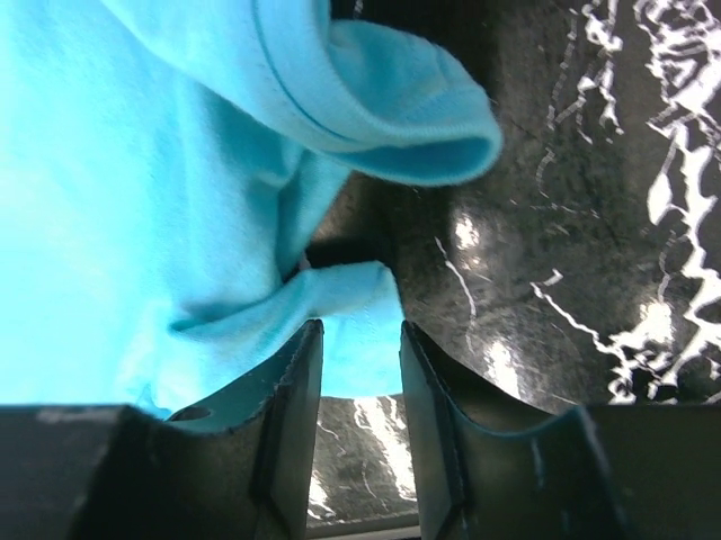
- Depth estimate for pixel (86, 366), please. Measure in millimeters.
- The depth is 189 mm.
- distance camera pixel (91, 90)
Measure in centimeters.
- Somewhere near 13.3 cm.
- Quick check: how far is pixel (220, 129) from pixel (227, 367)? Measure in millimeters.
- About 76 mm.
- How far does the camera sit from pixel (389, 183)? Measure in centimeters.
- Somewhere near 14.3 cm.
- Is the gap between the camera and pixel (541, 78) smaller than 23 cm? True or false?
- true
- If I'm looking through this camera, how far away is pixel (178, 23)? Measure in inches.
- Approximately 3.4 in.
